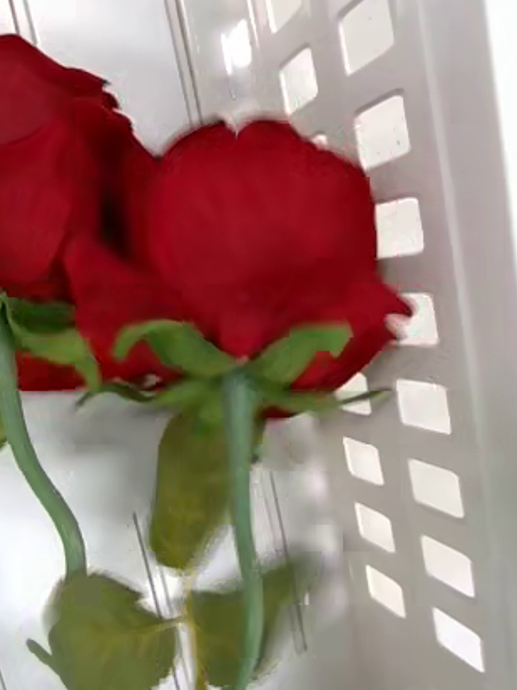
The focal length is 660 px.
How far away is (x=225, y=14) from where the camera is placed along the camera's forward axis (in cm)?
21.6

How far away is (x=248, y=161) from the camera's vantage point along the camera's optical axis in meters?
0.152

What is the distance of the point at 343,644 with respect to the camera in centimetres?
24.3

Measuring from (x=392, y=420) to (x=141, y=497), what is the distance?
0.288ft

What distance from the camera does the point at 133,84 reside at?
0.212 meters

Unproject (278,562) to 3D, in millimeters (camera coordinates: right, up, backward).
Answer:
(7, -80, -236)

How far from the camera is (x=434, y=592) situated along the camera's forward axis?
19.9 cm

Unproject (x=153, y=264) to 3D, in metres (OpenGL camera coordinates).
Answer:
(-0.024, 0.018, -0.149)

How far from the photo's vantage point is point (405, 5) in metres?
0.159

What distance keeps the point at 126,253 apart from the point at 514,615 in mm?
132

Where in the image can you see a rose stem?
[253, 629]

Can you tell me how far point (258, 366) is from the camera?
0.525 feet

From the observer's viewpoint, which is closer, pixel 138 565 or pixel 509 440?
pixel 509 440

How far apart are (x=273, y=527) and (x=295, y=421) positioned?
1.56 inches

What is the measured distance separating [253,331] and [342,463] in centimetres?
9.7

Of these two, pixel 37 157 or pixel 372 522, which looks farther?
pixel 372 522

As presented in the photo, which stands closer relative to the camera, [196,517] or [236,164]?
[236,164]

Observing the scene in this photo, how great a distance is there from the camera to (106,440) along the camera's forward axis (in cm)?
21.5
